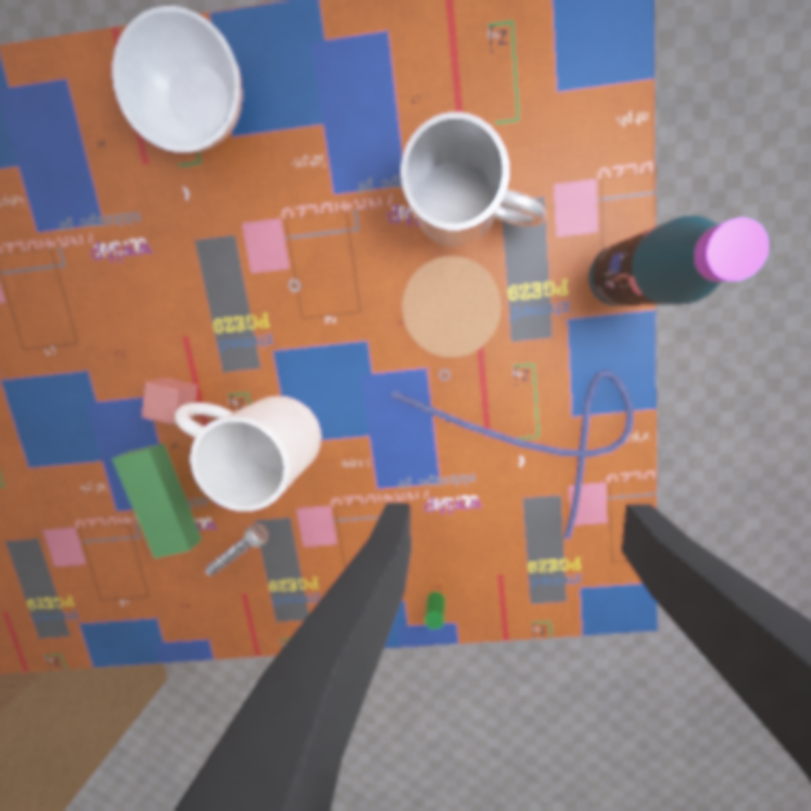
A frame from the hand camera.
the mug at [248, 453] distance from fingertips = 35 cm
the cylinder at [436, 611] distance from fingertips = 32 cm
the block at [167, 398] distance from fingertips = 37 cm
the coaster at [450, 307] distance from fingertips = 28 cm
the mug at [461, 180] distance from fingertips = 32 cm
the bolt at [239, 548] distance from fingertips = 38 cm
